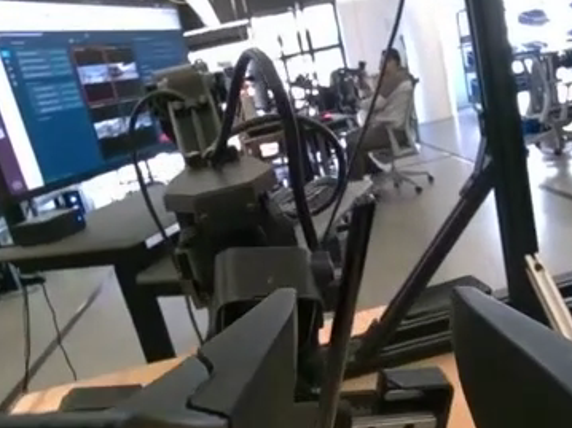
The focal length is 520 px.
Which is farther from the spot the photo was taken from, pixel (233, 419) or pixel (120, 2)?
That's pixel (120, 2).
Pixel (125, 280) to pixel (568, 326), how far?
86.3 centimeters
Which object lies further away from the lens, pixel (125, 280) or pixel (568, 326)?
Pixel (125, 280) sits farther back.
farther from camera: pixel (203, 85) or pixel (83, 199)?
Pixel (83, 199), it's more distant.
